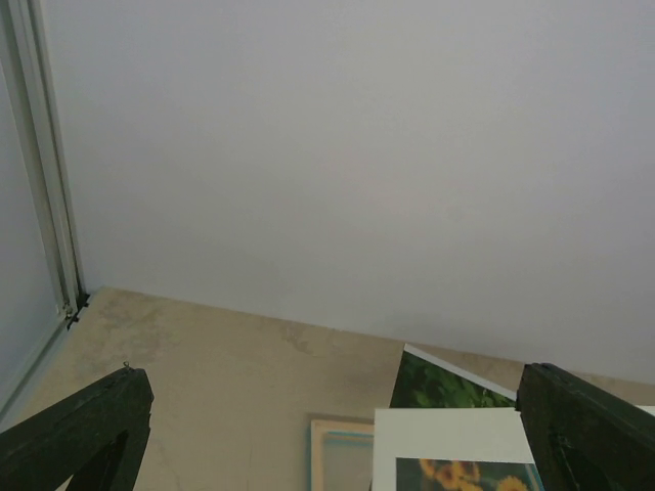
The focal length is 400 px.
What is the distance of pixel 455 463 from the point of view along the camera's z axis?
0.380m

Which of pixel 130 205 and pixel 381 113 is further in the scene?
pixel 130 205

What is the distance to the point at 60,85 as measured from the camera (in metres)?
0.432

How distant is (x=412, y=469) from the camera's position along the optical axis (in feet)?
1.294

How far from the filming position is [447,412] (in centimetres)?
41.1

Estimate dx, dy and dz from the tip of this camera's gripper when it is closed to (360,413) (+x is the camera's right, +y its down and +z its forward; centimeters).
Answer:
(4.4, 20.4, 47.2)

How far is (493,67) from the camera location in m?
0.420

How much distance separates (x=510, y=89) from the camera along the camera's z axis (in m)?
0.434

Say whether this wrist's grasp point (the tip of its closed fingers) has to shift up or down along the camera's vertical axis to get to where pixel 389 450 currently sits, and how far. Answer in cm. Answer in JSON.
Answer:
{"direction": "down", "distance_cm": 17.8}

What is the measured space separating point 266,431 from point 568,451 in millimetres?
493

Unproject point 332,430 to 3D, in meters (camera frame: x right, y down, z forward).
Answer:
(0.004, 0.239, 0.519)

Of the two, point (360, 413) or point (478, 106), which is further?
point (360, 413)

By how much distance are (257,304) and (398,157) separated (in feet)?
1.068

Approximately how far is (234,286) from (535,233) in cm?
44.6

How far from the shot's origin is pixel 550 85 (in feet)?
1.414

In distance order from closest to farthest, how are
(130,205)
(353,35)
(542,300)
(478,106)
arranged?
(353,35), (478,106), (130,205), (542,300)

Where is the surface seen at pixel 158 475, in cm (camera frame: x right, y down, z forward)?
(-19.2, 25.7, 44.4)

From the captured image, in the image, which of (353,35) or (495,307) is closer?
(353,35)

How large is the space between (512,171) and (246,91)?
33.3 centimetres

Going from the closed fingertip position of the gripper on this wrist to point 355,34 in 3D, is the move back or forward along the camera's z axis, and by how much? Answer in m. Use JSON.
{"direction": "forward", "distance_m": 0.305}

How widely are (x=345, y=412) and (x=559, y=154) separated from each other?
1.436 feet

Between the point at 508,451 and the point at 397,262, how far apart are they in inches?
11.16

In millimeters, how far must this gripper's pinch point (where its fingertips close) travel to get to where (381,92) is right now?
401

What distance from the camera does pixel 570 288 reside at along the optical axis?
619 millimetres

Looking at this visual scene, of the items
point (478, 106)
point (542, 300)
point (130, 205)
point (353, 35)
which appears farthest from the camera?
point (542, 300)

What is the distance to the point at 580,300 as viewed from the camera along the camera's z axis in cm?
63.5

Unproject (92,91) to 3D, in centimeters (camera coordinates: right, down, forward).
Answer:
(-26.1, -17.1, 43.6)
